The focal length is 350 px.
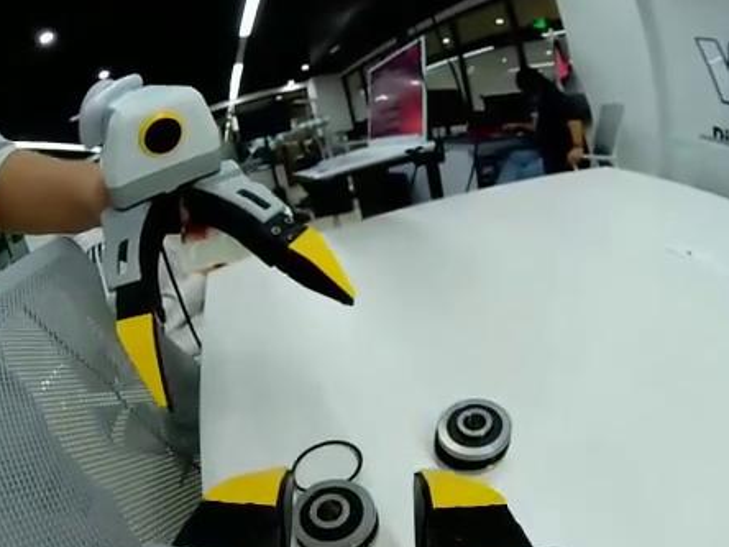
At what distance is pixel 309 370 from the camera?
270mm

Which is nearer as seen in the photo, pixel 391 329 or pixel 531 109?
pixel 391 329

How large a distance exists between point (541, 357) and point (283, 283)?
1.067 ft

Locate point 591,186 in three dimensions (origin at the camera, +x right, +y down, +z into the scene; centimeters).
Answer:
(53.1, -21.3, 67.2)

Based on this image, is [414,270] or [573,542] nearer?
[573,542]

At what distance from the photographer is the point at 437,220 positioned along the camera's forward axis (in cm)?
57.2

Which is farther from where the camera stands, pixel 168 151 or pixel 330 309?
pixel 330 309

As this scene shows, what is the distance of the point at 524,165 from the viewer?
1.68 meters

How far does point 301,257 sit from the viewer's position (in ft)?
0.62

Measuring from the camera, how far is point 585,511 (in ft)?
0.38

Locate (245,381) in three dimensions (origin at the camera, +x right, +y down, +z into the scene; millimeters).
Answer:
(-99, 90, 269)

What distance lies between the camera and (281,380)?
263mm

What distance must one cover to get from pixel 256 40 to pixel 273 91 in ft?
3.77

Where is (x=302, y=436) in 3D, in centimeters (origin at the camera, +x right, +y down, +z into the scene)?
(-4.0, 10.5, 20.6)

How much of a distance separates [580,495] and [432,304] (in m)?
0.22

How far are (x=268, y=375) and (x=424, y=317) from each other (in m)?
0.15

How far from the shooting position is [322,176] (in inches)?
24.98

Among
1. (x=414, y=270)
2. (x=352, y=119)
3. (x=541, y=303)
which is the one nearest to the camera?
(x=541, y=303)

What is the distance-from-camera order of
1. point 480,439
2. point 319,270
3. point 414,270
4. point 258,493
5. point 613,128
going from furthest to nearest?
point 613,128 > point 414,270 > point 319,270 > point 480,439 > point 258,493

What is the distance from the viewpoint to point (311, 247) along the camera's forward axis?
7.66 inches

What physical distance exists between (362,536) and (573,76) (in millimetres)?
2395

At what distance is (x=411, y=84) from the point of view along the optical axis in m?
0.64

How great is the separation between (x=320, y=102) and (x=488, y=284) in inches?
177.62
